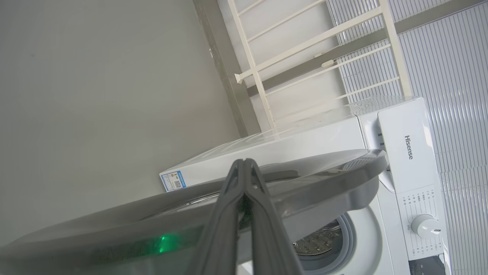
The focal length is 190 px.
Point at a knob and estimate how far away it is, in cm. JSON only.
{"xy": [425, 225], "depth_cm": 35.3}
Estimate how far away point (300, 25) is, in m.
0.91
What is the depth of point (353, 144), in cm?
36.6
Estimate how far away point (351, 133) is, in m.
0.36
